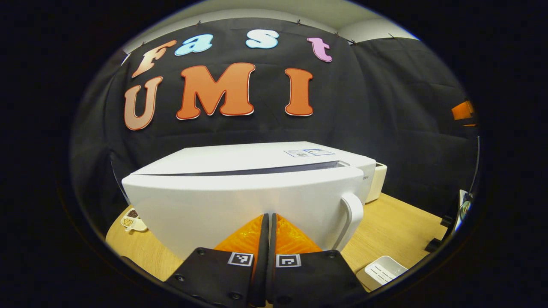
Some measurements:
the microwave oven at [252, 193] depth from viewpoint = 4.8 in
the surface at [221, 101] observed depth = 21.1 in
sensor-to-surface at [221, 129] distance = 22.1 in
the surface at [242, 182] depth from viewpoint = 5.0 in
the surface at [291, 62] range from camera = 23.2 in
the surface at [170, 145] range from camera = 20.1 in
